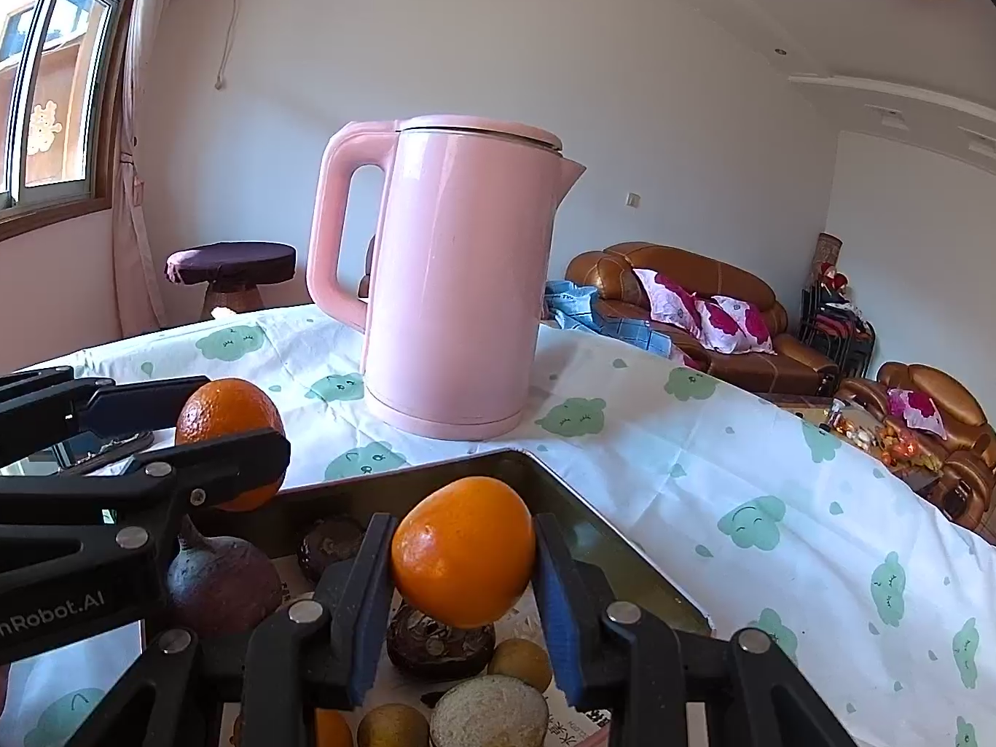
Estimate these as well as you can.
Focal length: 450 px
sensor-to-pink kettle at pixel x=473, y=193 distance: 26.1 cm
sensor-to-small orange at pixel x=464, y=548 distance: 9.5 cm
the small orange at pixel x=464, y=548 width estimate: 3.6 cm
